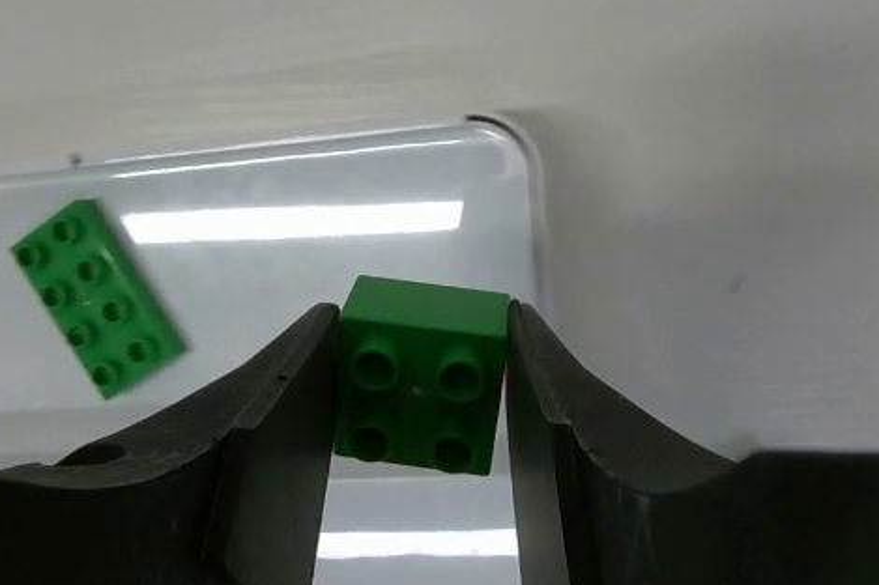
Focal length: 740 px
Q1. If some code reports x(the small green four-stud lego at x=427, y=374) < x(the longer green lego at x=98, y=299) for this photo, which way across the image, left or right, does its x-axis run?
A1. left

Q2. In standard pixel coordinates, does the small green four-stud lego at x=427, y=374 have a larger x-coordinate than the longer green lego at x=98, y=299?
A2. yes

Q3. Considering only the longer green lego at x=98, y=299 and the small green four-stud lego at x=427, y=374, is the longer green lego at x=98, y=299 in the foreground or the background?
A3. the background

